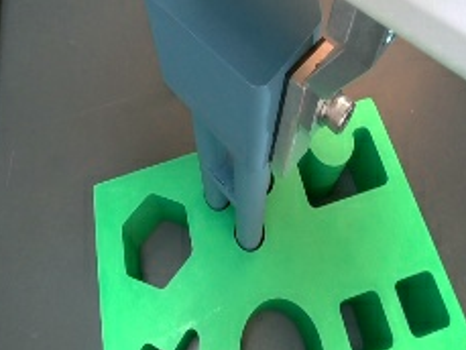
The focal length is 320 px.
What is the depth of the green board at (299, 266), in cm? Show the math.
Real size: about 23.2 cm
Opposite edges: (100, 280), (437, 258)
Size in pixels = sqrt((437 - 100)^2 + (280 - 258)^2) = 338 px
Distance from the camera = focal length * real size / size in pixels = 320 * 23.2 / 338 = 22.0 cm
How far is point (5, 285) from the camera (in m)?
0.28
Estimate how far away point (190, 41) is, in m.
0.13
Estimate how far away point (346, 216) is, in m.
0.23
